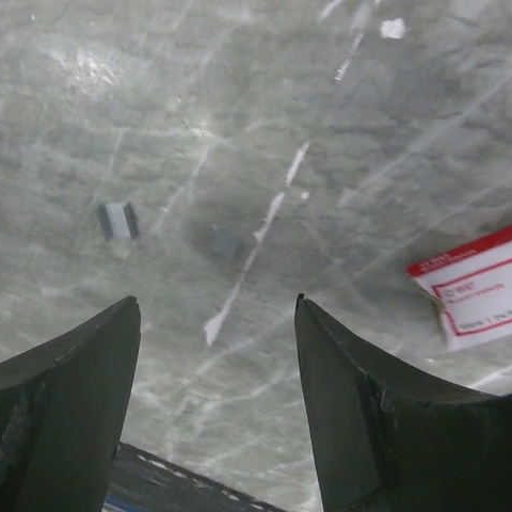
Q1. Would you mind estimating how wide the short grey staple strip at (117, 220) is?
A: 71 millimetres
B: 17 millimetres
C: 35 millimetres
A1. B

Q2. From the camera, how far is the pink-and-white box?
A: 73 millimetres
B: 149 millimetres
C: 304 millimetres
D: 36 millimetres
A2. B

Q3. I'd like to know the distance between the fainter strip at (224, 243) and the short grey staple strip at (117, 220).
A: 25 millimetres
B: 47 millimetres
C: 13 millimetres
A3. B

